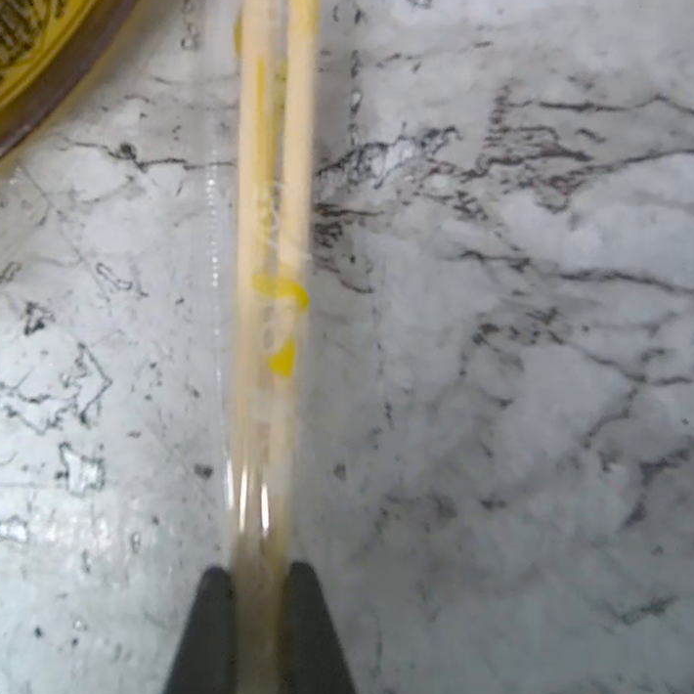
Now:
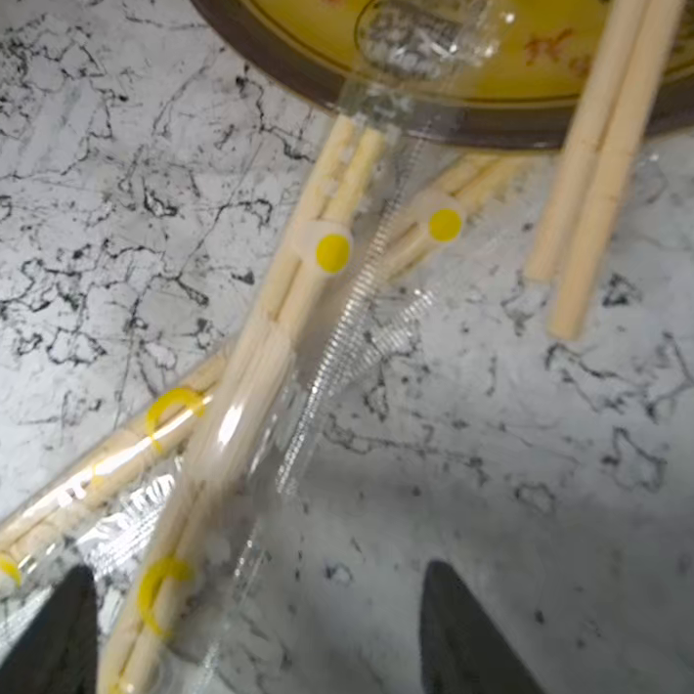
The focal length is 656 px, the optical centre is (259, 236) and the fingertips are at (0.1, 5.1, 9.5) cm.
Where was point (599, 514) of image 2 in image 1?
[64, 525]
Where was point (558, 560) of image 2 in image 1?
[41, 577]
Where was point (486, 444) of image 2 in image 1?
out of view
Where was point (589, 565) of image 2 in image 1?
[67, 572]
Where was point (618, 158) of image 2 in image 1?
out of view
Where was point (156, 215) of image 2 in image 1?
out of view
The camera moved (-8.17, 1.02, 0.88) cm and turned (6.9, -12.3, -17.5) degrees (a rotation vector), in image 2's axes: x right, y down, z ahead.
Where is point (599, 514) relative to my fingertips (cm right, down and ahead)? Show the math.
In image 1: (64, 525)
Lens distortion: small
Corrected for the turn = (64, 525) rotated by (-6.9, 12.3, 17.5) degrees = (113, 552)
Parallax in x = 113 - 599 = -486 px
Pixels from centre = 113 - 259 = -146 px
Depth = (focal length × move right - pixels from centre × move ahead) / parallax = (656 × (-8.17) - (-146) × 0.88) / (-486) = (-5359.52 - (-128.48)) / (-486) = -5231.04 / (-486) = 10.8 cm
Right of the camera ≈ 5.6 cm
Down from the camera ≈ 4.3 cm
From the fingertips = (right, down, depth) - fingertips = (5.6, 4.3, 10.8) - (0.1, 5.1, 9.5) = (5.5, -0.8, 1.3) cm
Between the fingers? no
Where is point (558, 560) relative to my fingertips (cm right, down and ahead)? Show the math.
In image 1: (41, 577)
Lens distortion: small
Corrected for the turn = (41, 577) rotated by (-6.9, 12.3, 17.5) degrees = (76, 594)
Parallax in x = 76 - 558 = -482 px
Pixels from centre = 76 - 259 = -183 px
Depth = (focal length × move right - pixels from centre × move ahead) / parallax = (656 × (-8.17) - (-183) × 0.88) / (-482) = (-5359.52 - (-161.04)) / (-482) = -5198.48 / (-482) = 10.8 cm
Right of the camera ≈ 4.9 cm
Down from the camera ≈ 5.0 cm
From the fingertips = (right, down, depth) - fingertips = (4.9, 5.0, 10.8) - (0.1, 5.1, 9.5) = (4.8, -0.1, 1.3) cm
Between the fingers? maybe
